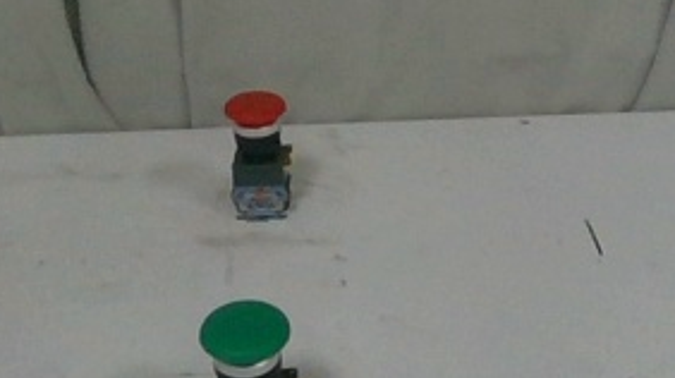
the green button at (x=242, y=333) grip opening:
36mm
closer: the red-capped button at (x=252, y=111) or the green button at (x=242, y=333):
the green button
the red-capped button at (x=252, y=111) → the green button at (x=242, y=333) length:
213mm
